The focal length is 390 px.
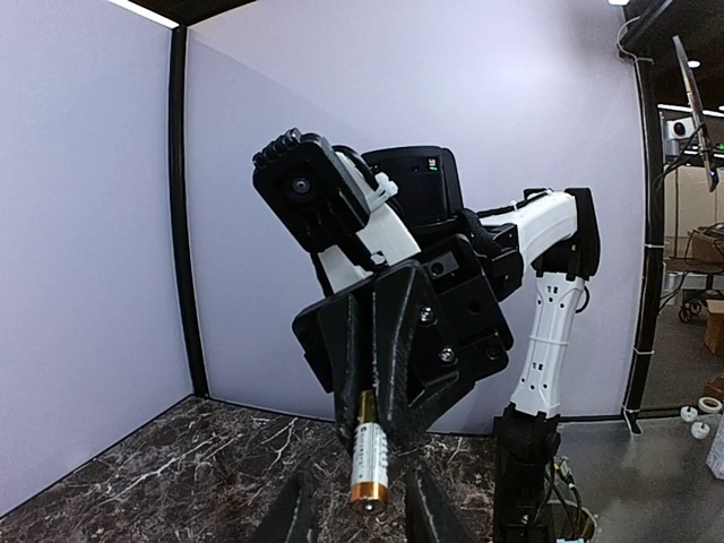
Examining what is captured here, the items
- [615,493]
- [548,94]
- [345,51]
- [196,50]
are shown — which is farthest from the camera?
[196,50]

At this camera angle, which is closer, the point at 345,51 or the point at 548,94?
the point at 548,94

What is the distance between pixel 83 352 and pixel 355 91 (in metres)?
0.744

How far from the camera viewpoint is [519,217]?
35.2 centimetres

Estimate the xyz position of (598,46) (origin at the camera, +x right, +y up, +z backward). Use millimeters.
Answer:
(458, 420, -534)

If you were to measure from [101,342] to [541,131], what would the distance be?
0.938 metres

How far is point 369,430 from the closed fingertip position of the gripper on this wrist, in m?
0.017

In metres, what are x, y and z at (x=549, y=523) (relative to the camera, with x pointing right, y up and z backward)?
(0.274, -0.348, -0.414)

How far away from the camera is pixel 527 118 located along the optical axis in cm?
61.4

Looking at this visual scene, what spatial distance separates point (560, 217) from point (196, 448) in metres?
0.718

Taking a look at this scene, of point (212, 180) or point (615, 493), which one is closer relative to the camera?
point (615, 493)

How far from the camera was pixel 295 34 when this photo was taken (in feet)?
2.371

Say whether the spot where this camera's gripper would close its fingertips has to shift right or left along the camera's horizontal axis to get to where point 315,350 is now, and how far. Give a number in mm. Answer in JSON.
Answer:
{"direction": "left", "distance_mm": 22}

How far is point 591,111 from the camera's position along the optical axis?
570 millimetres

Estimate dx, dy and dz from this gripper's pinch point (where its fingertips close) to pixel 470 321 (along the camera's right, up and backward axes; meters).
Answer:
(0.054, 0.030, -0.089)

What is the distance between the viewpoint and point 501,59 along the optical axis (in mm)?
606

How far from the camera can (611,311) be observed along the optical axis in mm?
623

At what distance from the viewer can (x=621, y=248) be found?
0.597 metres

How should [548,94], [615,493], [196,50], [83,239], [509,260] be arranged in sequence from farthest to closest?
[196,50] → [83,239] → [548,94] → [615,493] → [509,260]

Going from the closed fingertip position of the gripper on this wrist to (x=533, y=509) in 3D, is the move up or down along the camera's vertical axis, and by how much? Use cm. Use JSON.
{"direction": "down", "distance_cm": 28.0}

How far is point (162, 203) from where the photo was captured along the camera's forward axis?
845mm

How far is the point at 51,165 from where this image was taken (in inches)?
21.35

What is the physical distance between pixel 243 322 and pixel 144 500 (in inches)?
18.82

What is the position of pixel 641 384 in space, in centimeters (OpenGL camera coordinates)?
(57.5, -22.0, -60.1)

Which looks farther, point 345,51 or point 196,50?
point 196,50

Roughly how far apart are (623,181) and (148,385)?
42.27 inches

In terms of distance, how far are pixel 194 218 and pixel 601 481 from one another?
100.8cm
